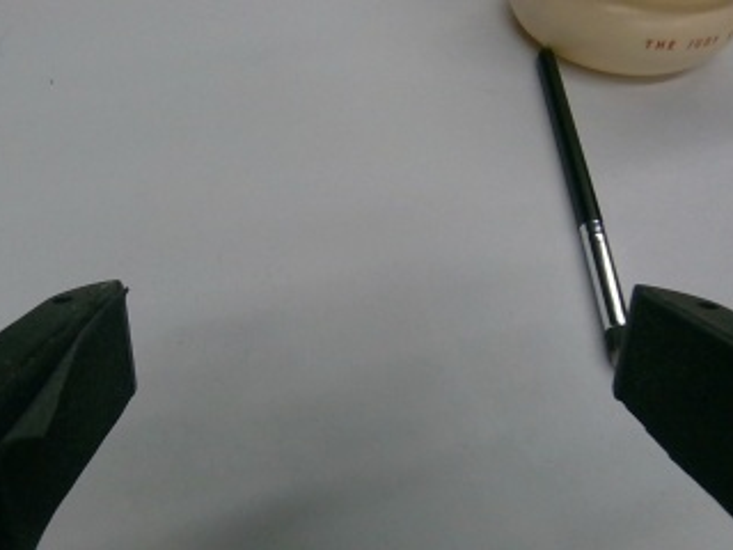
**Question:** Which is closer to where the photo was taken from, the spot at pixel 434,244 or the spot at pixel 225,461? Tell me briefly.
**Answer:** The spot at pixel 225,461, I think.

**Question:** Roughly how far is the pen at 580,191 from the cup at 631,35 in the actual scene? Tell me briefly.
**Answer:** Somewhere around 77 millimeters.

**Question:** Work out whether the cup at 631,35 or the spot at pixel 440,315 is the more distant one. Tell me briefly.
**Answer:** The cup at 631,35 is deeper.

